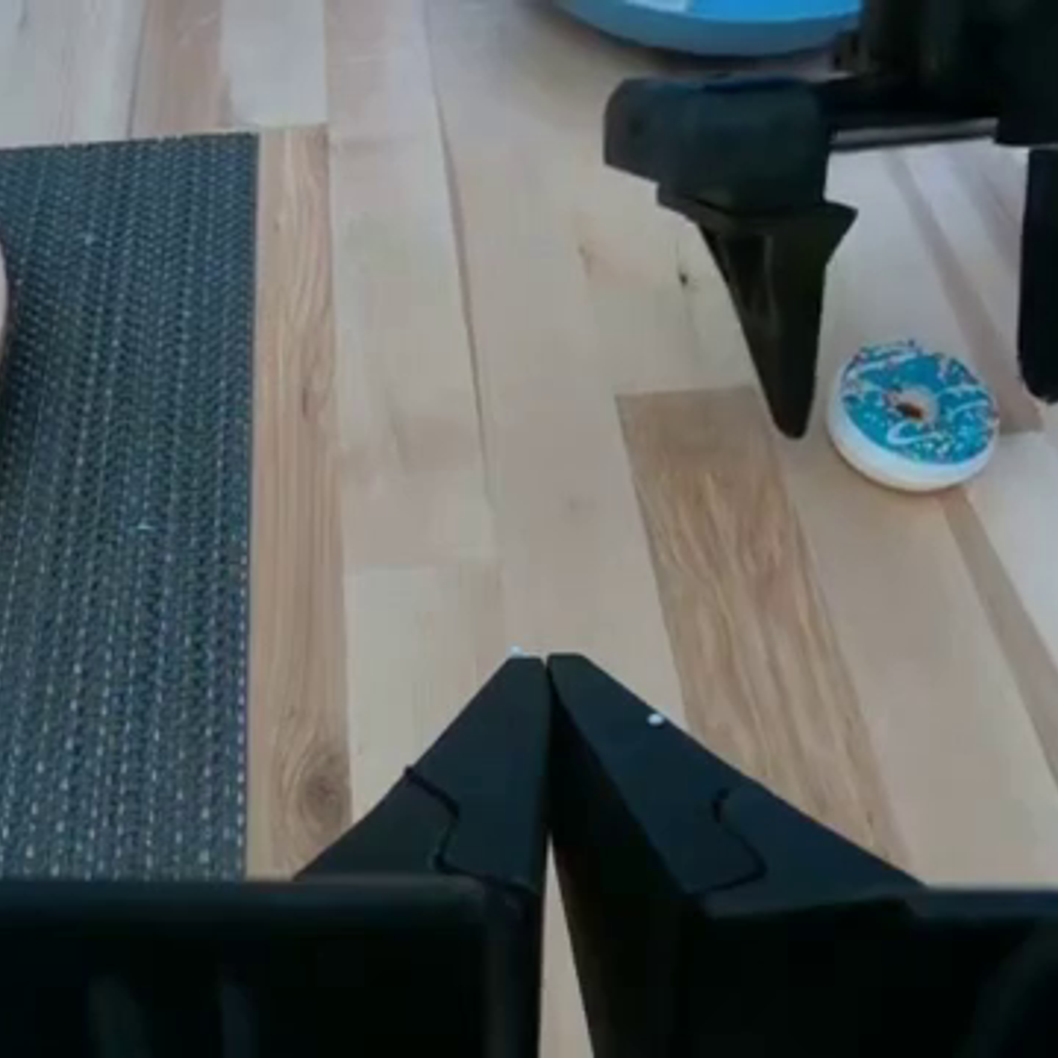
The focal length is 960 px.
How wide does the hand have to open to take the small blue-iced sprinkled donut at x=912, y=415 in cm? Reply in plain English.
4.6 centimetres wide.

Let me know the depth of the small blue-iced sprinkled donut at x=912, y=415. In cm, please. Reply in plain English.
That's 28.0 centimetres.

